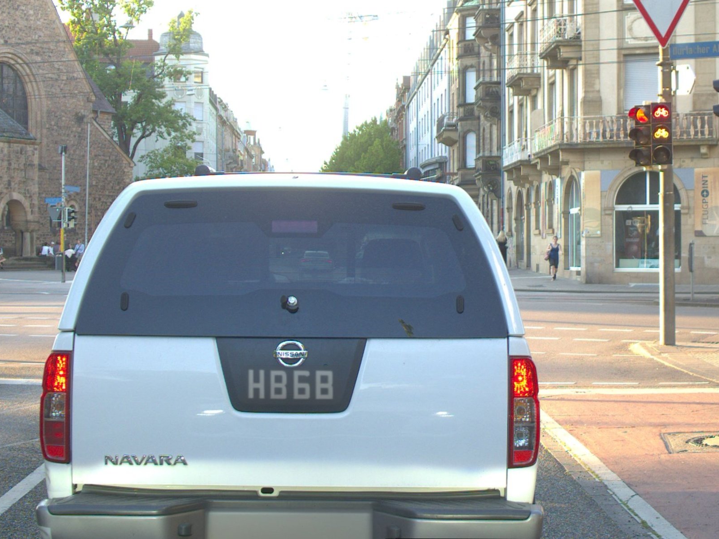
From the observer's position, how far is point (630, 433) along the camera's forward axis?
38.5 ft

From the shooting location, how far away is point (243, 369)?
17.4 feet

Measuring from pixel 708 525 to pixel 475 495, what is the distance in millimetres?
3330

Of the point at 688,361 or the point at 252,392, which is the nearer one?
the point at 252,392

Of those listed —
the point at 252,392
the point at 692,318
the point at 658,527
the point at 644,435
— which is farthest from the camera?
the point at 692,318

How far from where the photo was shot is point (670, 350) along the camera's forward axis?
19.3 m

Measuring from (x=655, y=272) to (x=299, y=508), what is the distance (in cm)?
4674

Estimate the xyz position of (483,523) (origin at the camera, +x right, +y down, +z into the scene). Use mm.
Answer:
(418, 853, 5188)

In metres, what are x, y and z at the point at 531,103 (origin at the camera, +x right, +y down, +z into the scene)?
(7.86, -7.50, 70.16)

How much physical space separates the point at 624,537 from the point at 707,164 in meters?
43.6

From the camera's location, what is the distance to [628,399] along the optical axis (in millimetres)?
13962

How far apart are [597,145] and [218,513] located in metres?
46.9

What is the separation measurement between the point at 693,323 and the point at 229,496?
20734 millimetres

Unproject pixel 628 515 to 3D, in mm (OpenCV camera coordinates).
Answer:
(1513, 1375, 8635)

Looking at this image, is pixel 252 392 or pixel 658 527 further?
pixel 658 527

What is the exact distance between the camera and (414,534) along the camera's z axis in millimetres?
5219

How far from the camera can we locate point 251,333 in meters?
5.24

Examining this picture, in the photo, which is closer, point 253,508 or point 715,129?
point 253,508

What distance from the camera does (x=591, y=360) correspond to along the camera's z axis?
18553 mm

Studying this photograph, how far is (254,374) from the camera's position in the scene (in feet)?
17.1

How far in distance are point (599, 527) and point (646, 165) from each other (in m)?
43.8

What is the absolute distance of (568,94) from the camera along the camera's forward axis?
60.3m

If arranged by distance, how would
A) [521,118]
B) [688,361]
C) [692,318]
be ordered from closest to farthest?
[688,361] < [692,318] < [521,118]
